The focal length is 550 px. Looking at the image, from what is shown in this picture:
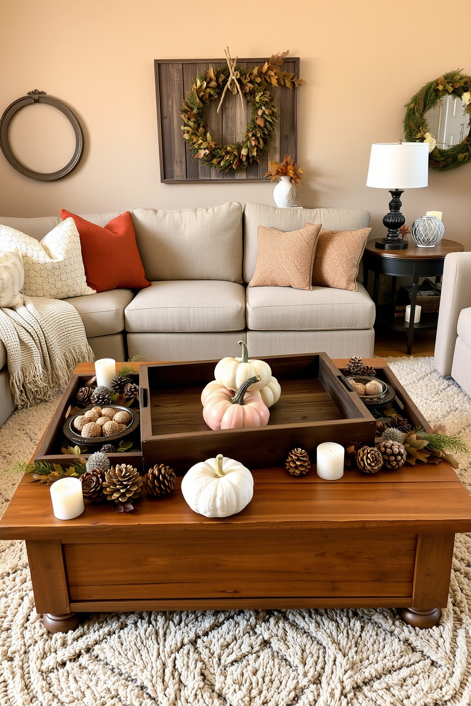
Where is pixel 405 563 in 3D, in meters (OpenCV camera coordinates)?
(0.42, 0.52, 1.36)

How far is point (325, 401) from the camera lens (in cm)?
177

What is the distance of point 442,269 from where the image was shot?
10.8ft

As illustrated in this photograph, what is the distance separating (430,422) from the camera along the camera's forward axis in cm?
251

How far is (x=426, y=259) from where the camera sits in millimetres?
3227

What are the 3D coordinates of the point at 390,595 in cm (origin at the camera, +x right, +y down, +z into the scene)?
(39, 61, 139)

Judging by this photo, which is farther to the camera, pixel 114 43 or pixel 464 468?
pixel 114 43

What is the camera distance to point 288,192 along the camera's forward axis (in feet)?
11.9

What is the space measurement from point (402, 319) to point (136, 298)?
70.2 inches

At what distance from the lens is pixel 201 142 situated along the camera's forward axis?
364cm

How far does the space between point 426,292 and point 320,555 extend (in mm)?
2793

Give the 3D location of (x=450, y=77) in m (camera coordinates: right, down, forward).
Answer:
(1.40, -1.79, 3.57)

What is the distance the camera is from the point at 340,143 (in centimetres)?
376

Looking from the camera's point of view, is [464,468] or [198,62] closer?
[464,468]

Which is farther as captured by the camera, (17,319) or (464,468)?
(17,319)

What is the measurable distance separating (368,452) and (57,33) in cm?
346

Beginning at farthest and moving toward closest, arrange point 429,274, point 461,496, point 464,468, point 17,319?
point 429,274, point 17,319, point 464,468, point 461,496

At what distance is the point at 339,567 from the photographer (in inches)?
53.7

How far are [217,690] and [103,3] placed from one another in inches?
150

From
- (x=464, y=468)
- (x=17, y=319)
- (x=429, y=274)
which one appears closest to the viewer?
(x=464, y=468)

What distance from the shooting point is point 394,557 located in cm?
135

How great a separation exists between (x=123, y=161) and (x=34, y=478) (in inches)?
113

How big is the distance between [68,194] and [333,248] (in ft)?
6.28
